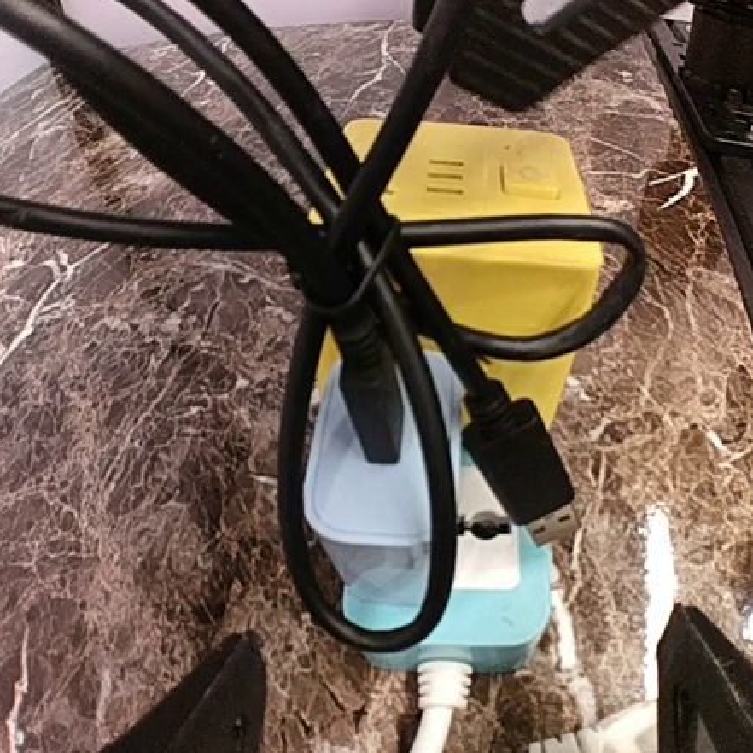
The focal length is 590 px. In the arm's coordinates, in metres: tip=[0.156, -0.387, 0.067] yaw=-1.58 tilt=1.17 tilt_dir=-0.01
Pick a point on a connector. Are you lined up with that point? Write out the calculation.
Connector: pixel (506, 439)
Where the gripper would land if lowered straight down: (443, 702)
Offset right in the picture ≈ 0.013 m
Offset up in the picture ≈ 0.034 m
Picture right, in the arm's axes = (cos(yaw), sin(yaw)) = (cos(-1.58), sin(-1.58)) = (-0.009, -1.000)
Picture up, in the arm's axes = (-sin(yaw), cos(yaw)) = (1.000, -0.009)
Move = offset right × picture right + offset up × picture up = 0.013 × (-0.009, -1.000) + 0.034 × (1.000, -0.009) = (0.034, -0.013) m
Goal = tip + move = (0.156, -0.387) + (0.034, -0.013) = (0.190, -0.400) m
Length of the move = √(0.034² + (-0.013)²) = 0.036 m
Lined up (within 0.02 m)? 0.036 ≥ 0.02, so no
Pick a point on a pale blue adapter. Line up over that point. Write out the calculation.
Pale blue adapter: pixel (366, 511)
Where the gripper would land if lowered straight down: (443, 702)
Offset right in the picture ≈ -0.012 m
Offset up in the picture ≈ 0.025 m
Picture right, in the arm's axes = (cos(yaw), sin(yaw)) = (cos(-1.58), sin(-1.58)) = (-0.009, -1.000)
Picture up, in the arm's axes = (-sin(yaw), cos(yaw)) = (1.000, -0.009)
Move = offset right × picture right + offset up × picture up = -0.012 × (-0.009, -1.000) + 0.025 × (1.000, -0.009) = (0.025, 0.012) m
Goal = tip + move = (0.156, -0.387) + (0.025, 0.012) = (0.181, -0.375) m
Length of the move = √(0.025² + 0.012²) = 0.028 m
Lined up already (within 0.02 m)? 0.028 ≥ 0.02, so no
